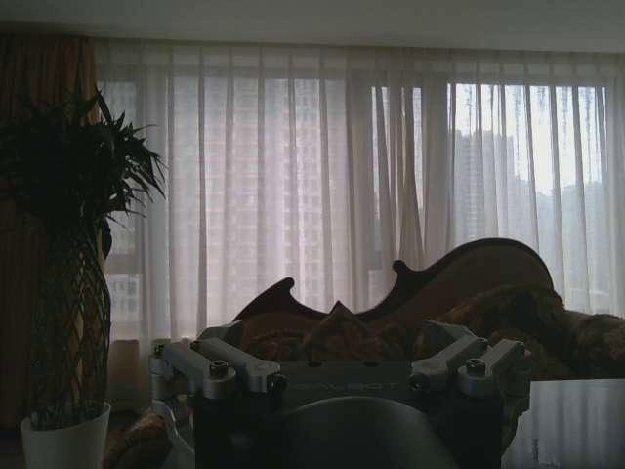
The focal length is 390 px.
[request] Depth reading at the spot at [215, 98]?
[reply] 2.45 meters
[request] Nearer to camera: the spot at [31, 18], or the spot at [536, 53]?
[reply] the spot at [31, 18]
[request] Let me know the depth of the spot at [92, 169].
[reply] 1.60 meters
